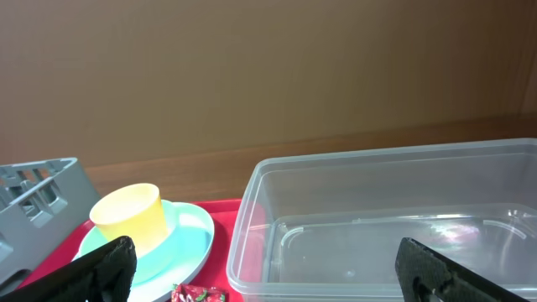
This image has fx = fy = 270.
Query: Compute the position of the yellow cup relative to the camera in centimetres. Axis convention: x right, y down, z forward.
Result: (-16.0, 7.2, 31.3)
